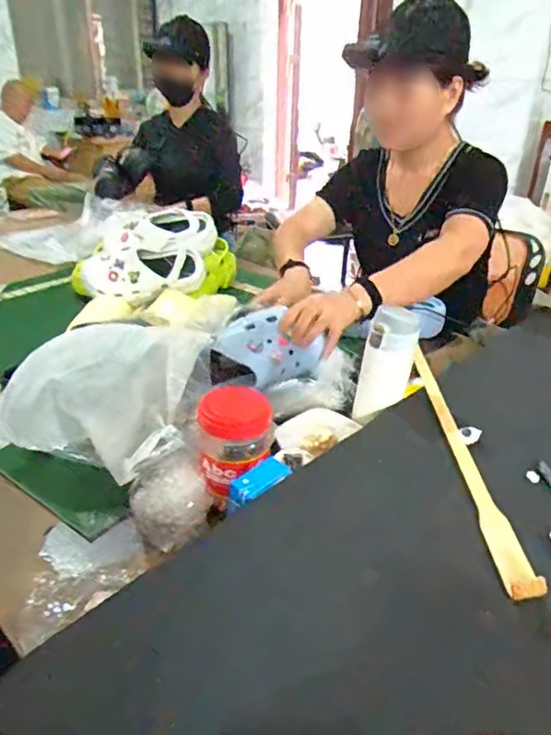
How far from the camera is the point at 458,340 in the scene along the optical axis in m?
1.111

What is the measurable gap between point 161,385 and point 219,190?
1.316 m

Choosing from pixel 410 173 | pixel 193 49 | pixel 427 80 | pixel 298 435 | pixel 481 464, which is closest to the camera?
pixel 481 464

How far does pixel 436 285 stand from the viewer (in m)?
0.937

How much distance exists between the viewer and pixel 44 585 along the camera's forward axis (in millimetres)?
530

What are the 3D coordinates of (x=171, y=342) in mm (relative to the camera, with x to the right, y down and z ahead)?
(-141, -34, 733)

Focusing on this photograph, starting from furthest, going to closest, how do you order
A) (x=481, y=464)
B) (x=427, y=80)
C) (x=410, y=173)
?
(x=410, y=173)
(x=427, y=80)
(x=481, y=464)

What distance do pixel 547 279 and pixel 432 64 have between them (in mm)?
1752

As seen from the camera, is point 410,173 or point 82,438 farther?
point 410,173

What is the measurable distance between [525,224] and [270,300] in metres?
2.022

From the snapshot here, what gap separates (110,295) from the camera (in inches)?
42.96

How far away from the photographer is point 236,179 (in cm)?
188.3

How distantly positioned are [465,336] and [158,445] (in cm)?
73.9

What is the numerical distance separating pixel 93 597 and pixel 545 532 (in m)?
0.442

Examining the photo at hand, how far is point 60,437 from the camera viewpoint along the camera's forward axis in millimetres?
699

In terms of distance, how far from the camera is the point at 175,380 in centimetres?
72.5

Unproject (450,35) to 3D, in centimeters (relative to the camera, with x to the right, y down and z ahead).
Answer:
(32.6, -62.0, 100.7)

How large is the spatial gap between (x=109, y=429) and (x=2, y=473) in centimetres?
16.9

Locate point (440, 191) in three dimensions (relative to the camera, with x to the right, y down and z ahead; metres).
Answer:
(0.355, -0.379, 1.157)

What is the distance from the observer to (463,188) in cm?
114.1

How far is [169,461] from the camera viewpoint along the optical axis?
64.6 cm

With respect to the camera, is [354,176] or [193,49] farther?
[193,49]

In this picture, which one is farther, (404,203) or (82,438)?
(404,203)
